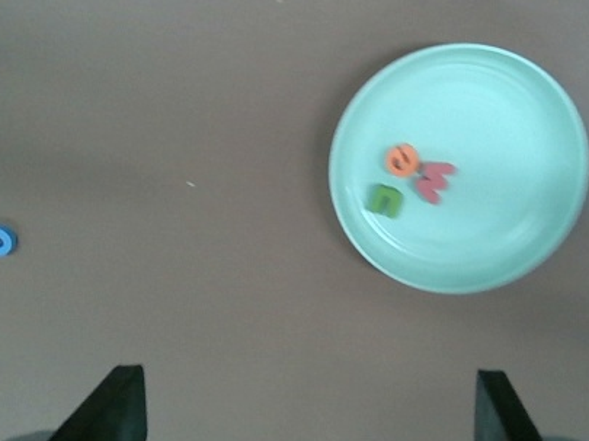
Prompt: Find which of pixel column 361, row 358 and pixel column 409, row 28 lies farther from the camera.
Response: pixel column 361, row 358

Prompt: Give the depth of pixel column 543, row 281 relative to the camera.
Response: 46.9 centimeters

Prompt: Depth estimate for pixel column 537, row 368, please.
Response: 49.7 centimeters

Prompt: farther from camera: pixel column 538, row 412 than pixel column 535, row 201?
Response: yes

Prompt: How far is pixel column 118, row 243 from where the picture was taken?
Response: 49.8 centimeters

